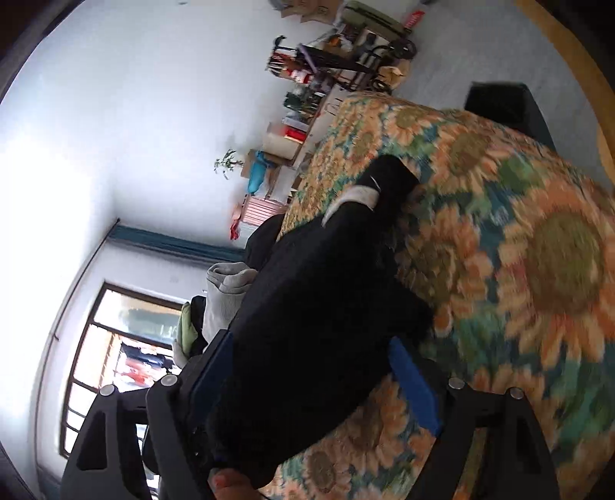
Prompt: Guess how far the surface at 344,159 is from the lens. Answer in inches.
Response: 10.8 in

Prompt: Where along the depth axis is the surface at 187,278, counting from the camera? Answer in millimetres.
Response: 2743 mm

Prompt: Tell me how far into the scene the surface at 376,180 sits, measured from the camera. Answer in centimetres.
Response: 13.4 cm

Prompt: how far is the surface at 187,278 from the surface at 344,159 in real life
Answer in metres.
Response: 2.954 m

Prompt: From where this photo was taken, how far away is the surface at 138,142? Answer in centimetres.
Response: 190.7 cm

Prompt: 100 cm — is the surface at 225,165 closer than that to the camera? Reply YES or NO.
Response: NO

